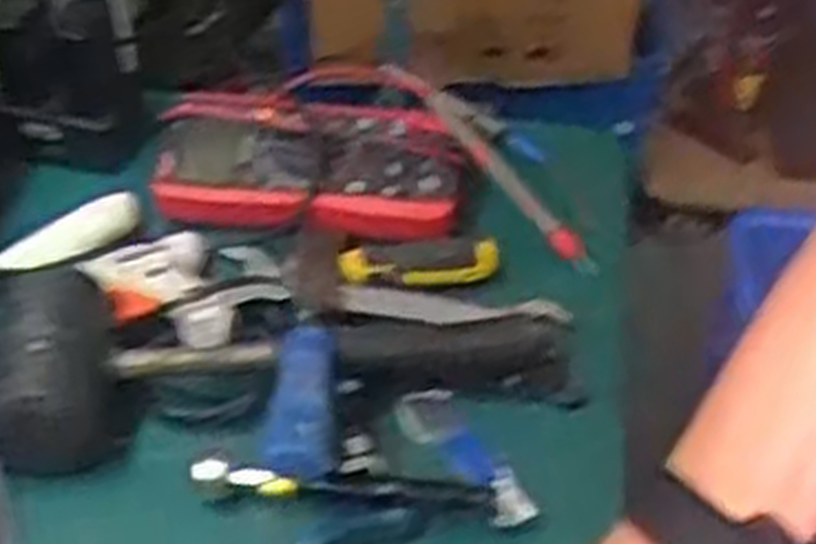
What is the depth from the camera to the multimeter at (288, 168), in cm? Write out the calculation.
Edge pixels: (157, 158), (469, 178)
Physical span parallel to the image plane ≈ 19.1 cm
Span in the image = √((469 - 157)² + (178 - 158)²) = 313 px
Focal length ≈ 1380 px
Depth = focal length × physical span / span in the image = 1380 × 19.1 / 313 = 84.2 cm
